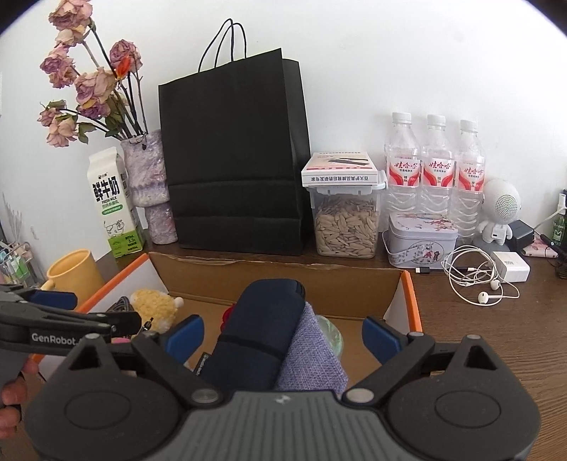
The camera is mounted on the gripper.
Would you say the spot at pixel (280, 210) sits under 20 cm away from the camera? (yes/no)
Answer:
no
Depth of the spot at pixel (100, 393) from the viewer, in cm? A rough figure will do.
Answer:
5 cm
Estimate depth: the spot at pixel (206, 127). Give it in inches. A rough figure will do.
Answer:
15 in
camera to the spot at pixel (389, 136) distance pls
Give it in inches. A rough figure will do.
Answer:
15 in
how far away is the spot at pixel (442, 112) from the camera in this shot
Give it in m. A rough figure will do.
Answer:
0.35 m
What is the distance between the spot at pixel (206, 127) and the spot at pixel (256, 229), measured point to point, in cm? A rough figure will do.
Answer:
19 cm
